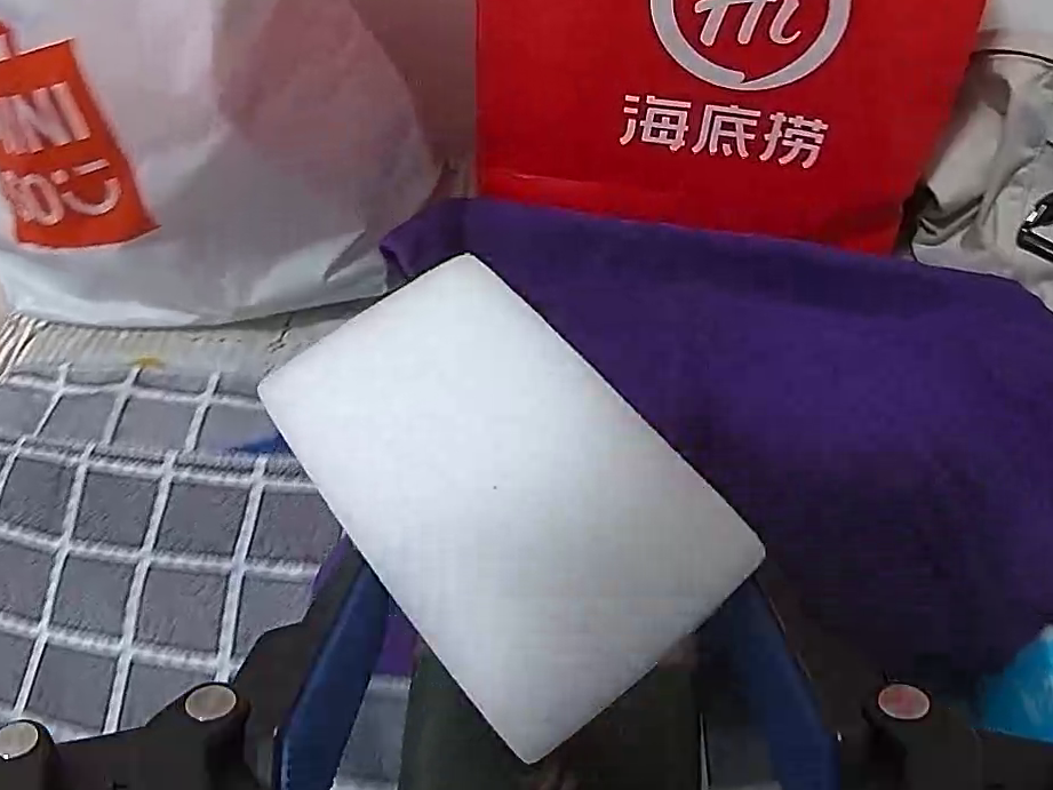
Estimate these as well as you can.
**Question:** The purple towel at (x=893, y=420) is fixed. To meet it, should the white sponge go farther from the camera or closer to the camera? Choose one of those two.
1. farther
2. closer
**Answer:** 1.

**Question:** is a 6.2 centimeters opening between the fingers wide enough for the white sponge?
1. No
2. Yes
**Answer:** 2.

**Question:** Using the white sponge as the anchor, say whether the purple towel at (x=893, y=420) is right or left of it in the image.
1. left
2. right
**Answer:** 2.

